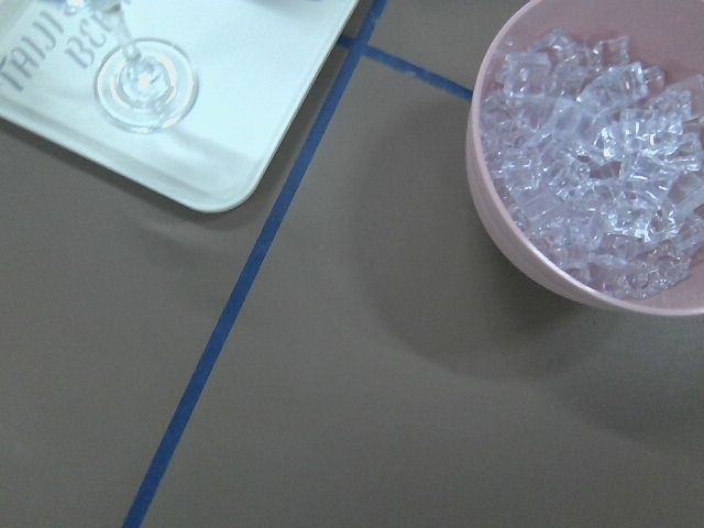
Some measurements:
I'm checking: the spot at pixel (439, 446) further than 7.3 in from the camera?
Yes
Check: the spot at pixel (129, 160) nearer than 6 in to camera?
No
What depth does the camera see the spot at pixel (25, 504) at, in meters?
About 0.299 m from the camera.
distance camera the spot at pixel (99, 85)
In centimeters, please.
Its depth is about 36.0 cm.
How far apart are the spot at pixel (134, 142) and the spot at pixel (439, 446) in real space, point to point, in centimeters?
About 28.9 cm apart.
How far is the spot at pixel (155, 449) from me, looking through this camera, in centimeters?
Its depth is about 31.2 cm.
